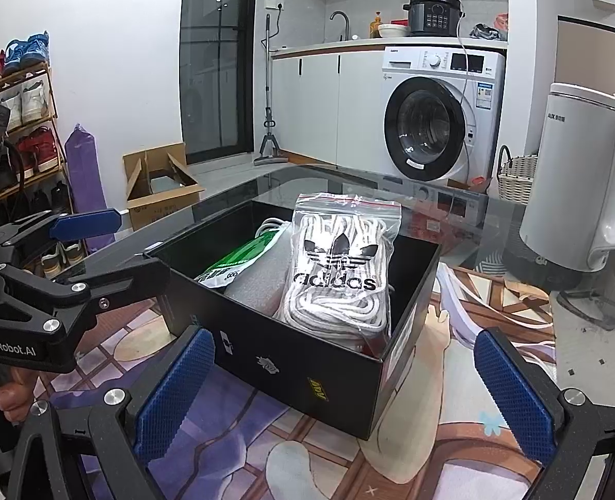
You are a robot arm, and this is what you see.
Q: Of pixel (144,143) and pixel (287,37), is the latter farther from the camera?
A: yes
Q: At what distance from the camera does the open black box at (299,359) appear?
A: about 15.3cm
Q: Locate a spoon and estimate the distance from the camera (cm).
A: not in view
